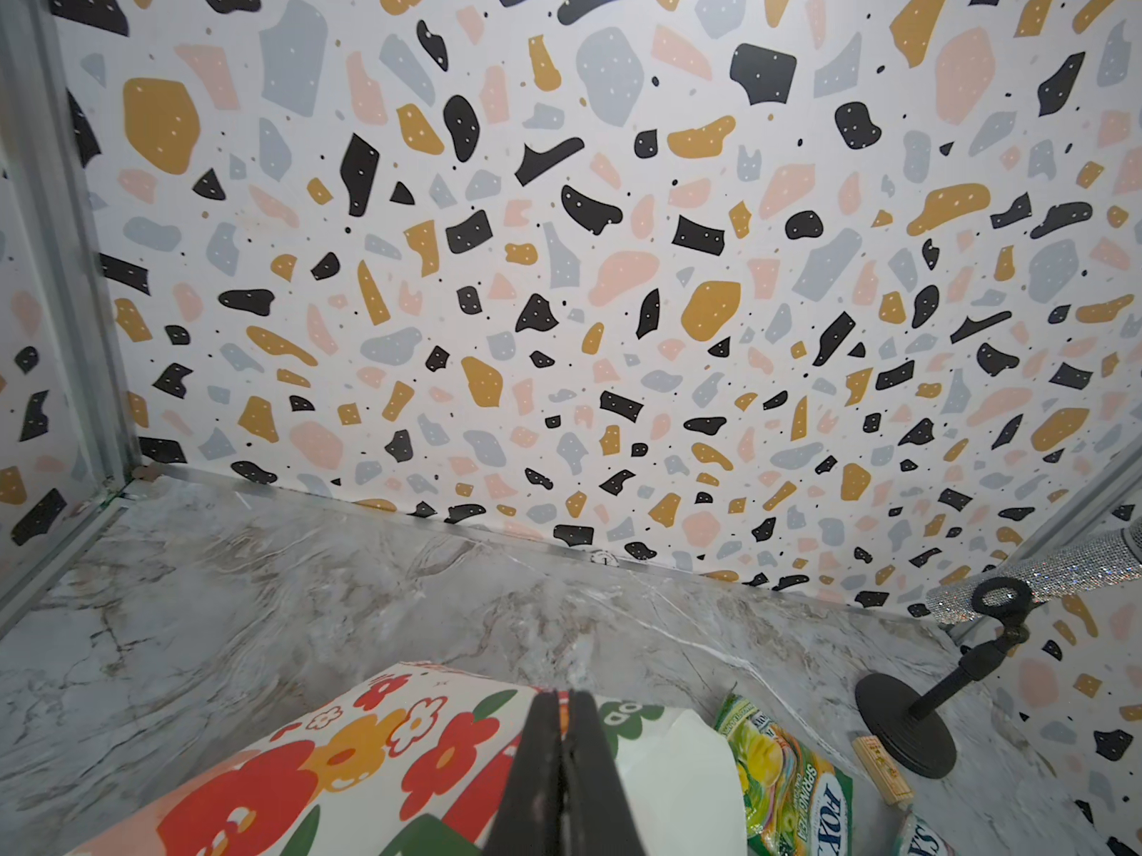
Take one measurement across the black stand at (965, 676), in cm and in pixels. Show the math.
Actual span ≈ 19.0 cm
Edges: (882, 744), (1025, 629)
Span in the image = √((1025 − 882)² + (744 − 629)²) = 184 px
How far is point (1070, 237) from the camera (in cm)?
48.6
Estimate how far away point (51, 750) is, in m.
0.327
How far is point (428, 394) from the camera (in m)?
0.530
